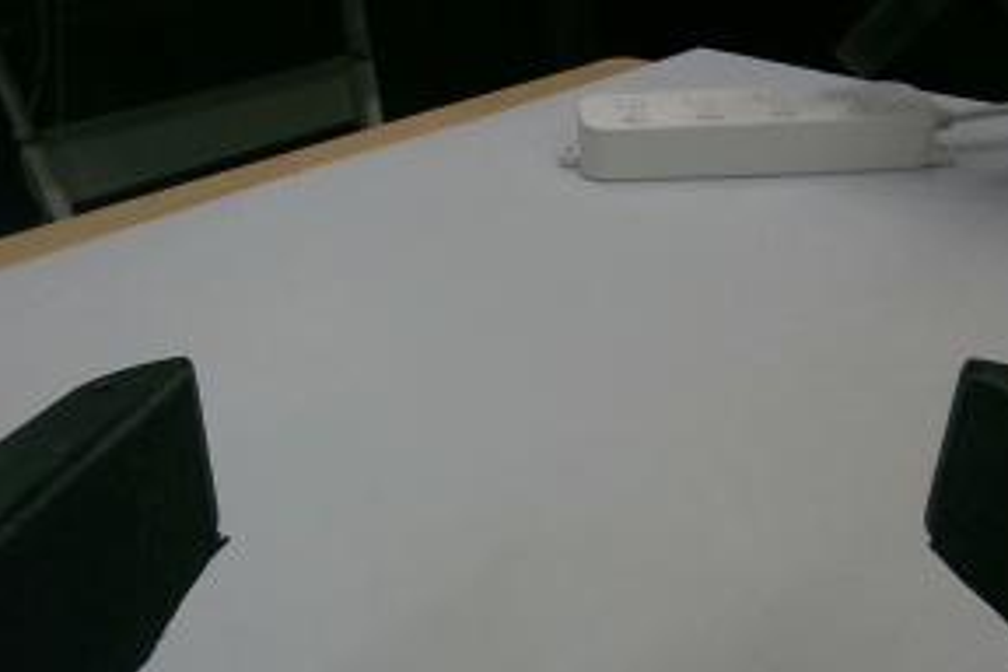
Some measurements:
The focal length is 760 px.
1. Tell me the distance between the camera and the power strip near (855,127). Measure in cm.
42.4 cm
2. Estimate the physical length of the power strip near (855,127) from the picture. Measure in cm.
20.4 cm
